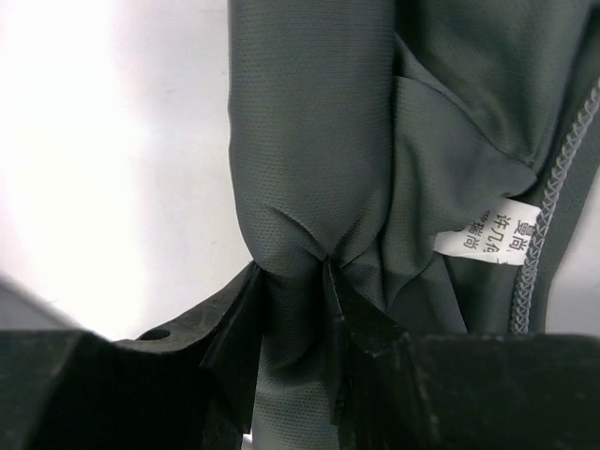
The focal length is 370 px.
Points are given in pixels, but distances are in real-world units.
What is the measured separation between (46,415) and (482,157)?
12.1cm

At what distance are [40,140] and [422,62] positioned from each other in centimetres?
31.7

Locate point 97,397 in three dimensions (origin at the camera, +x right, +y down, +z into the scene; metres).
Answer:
(-0.022, 0.018, 0.037)

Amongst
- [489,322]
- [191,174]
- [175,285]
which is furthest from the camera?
[175,285]

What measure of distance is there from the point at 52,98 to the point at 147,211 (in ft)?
0.436

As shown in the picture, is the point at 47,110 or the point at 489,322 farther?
the point at 47,110

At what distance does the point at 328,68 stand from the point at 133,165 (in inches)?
6.75

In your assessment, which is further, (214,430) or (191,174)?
(191,174)

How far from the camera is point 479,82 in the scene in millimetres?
113

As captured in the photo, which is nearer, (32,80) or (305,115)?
(305,115)

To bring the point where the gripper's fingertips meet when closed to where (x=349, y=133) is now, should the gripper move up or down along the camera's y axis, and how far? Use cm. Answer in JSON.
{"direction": "up", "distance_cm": 4.7}

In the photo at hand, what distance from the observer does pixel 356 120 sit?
4.67 inches

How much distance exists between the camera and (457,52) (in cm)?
11.5

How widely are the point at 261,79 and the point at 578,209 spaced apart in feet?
0.342

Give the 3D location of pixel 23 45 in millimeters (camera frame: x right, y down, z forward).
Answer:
(-224, -140, 287)

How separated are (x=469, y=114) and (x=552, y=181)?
3.2 cm

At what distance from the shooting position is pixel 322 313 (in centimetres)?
14.0

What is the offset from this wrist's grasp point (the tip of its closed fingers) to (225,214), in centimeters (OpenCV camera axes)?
(-3.9, -2.3, 4.9)

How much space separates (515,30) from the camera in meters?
0.103

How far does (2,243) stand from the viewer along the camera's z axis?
0.401m

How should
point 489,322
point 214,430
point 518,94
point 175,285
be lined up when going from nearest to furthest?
point 214,430 < point 518,94 < point 489,322 < point 175,285

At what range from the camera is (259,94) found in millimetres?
115

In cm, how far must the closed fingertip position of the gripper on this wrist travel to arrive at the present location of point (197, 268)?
9.4

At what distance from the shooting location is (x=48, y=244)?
0.334 metres

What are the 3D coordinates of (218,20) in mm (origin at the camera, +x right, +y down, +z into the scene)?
(-43, -97, 175)

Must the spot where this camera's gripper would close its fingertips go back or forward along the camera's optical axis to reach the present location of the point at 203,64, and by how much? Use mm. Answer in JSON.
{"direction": "forward", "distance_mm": 37}

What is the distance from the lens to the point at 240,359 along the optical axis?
0.092m
